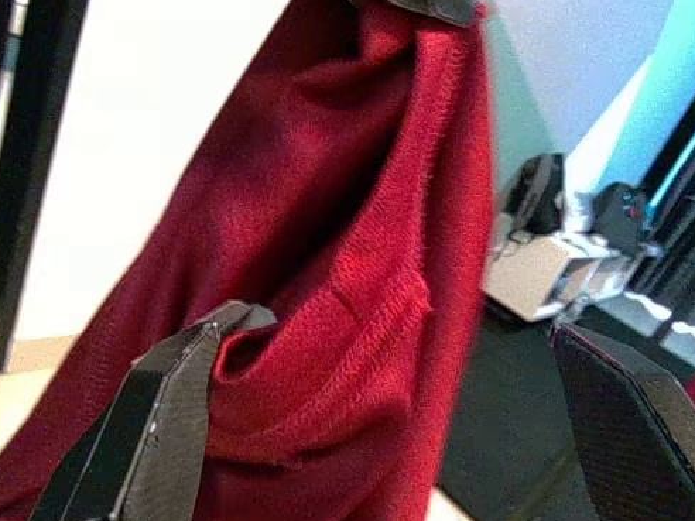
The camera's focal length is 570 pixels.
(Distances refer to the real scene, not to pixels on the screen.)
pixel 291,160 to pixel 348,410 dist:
2 inches
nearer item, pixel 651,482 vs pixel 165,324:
pixel 651,482
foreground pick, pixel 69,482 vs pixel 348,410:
pixel 69,482
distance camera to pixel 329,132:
5 inches
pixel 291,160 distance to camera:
5 inches
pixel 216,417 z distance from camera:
4 inches
